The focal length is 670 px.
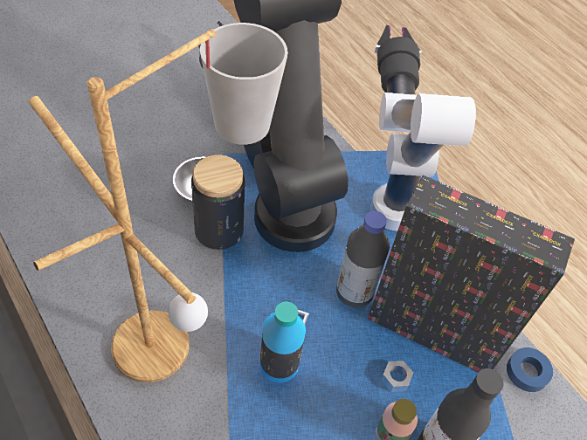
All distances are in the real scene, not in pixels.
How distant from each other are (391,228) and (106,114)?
2.108 feet

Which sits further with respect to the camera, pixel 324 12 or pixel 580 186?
pixel 580 186

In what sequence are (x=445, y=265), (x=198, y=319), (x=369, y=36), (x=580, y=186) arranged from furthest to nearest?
(x=369, y=36), (x=580, y=186), (x=445, y=265), (x=198, y=319)

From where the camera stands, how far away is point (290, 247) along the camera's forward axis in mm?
1088

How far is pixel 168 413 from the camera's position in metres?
0.925

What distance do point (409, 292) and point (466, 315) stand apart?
8.3cm

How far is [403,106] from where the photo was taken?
1040mm

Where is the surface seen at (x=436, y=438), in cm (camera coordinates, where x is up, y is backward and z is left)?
(-27.6, -84.5, -18.0)

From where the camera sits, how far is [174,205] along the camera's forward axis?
1.142 meters

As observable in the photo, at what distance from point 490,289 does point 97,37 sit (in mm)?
974

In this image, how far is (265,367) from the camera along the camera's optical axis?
0.947 meters

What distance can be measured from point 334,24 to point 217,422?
1.994 m

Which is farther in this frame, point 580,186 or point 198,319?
point 580,186

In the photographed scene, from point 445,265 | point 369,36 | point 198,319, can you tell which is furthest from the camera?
point 369,36

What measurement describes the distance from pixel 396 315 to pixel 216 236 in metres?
0.305

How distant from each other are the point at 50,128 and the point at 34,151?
0.487 m

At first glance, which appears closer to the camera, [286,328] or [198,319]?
[198,319]

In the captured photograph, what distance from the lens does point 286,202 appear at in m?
1.001

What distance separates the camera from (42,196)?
113.2cm

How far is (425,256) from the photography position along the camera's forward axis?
0.861 m

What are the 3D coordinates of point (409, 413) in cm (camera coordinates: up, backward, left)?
(-24.7, -85.5, -14.8)

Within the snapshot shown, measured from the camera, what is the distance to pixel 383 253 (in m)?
0.944

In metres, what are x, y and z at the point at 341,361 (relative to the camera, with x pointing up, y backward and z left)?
(-0.211, -0.991, -0.072)
